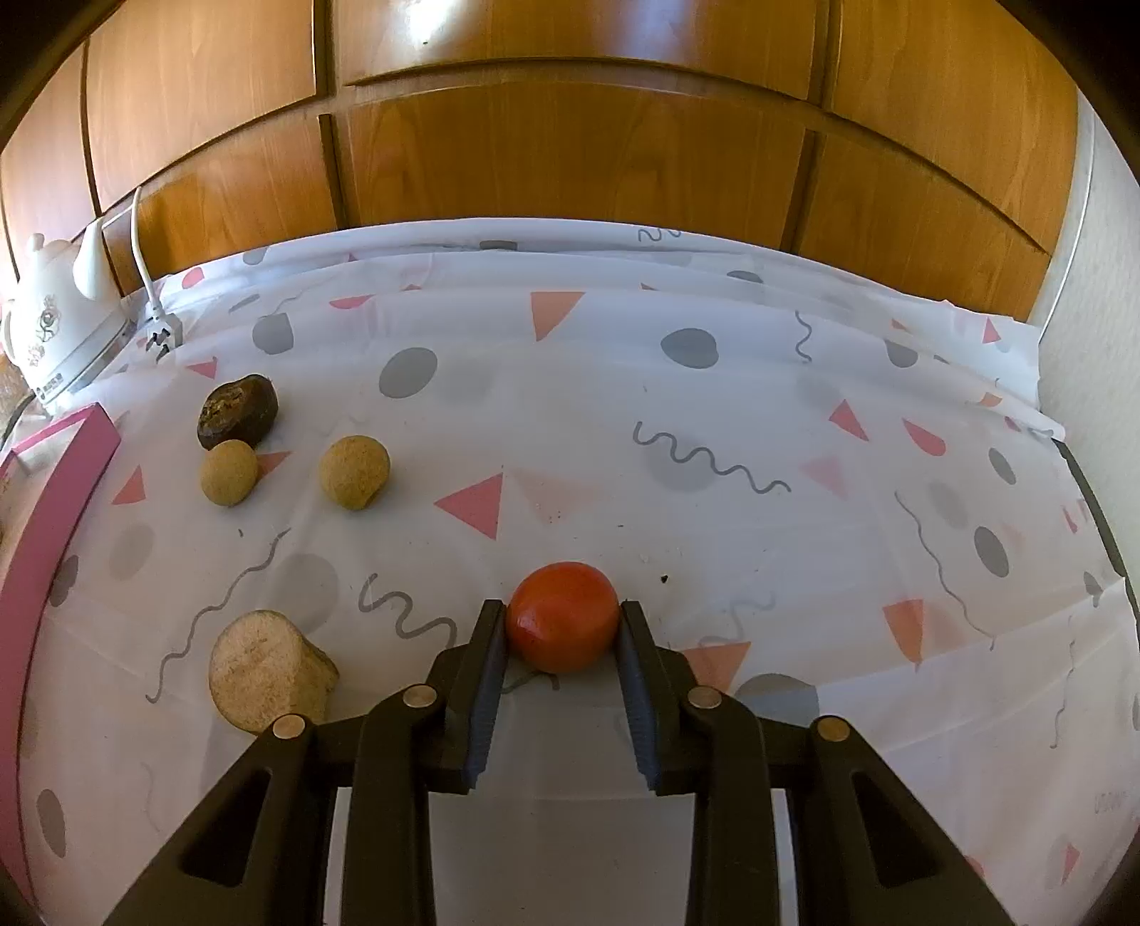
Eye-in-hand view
- Is the red tomato @ (563, 609) less than 1.4 centimetres in width? True or false?
- false
- In this image, would the red tomato @ (563, 609) be right or left of the dark avocado-like fruit @ (239, 409)?
- right
- Considering only the vertical axis of the image, is the dark avocado-like fruit @ (239, 409) down or up from the red tomato @ (563, 609)?
- up
